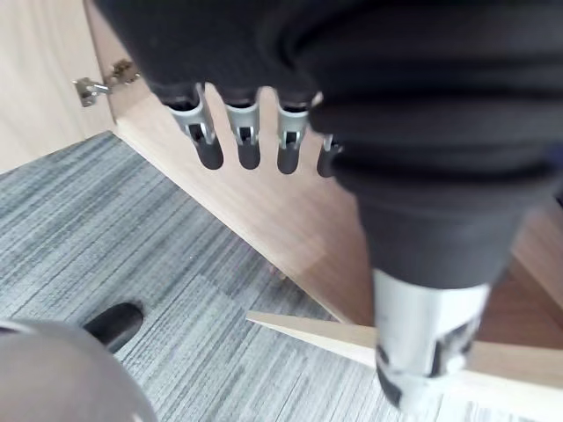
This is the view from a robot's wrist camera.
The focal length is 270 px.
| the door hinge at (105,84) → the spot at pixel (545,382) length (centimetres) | 52.5 |
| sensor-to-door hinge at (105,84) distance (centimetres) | 38.8 |
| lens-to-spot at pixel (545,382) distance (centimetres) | 8.1 |
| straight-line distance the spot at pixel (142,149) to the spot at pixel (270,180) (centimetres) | 25.8 |
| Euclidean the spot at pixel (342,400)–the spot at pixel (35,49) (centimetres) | 77.7 |
